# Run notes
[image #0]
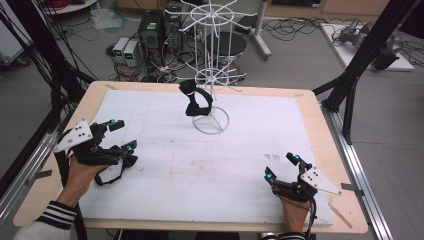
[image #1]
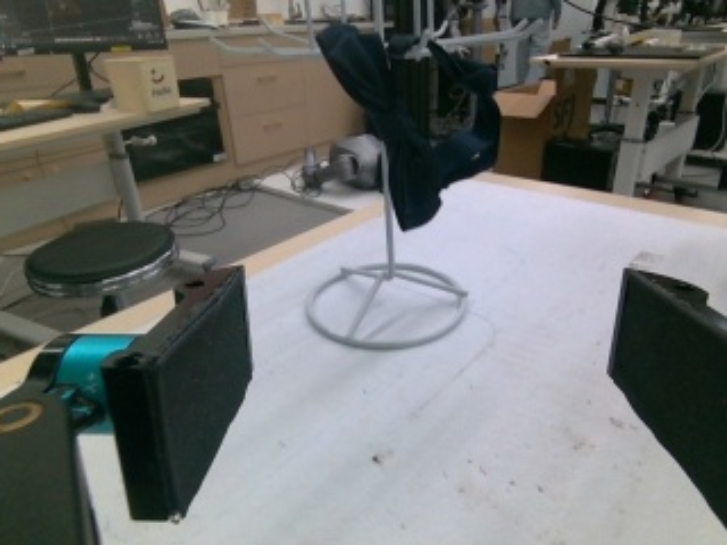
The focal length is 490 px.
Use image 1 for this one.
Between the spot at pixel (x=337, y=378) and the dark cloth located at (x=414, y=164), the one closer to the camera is the dark cloth located at (x=414, y=164).
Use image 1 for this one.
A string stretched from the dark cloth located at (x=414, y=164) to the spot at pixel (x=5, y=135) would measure 1.351 metres.
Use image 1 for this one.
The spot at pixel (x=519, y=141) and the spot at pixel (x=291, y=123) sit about 1.486 metres from each other.
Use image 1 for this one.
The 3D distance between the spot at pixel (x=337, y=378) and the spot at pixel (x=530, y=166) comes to 2.159 metres.
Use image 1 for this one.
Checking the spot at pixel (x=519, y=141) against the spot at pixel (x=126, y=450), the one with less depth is the spot at pixel (x=126, y=450).
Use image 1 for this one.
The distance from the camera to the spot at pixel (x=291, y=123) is 3.100 metres.
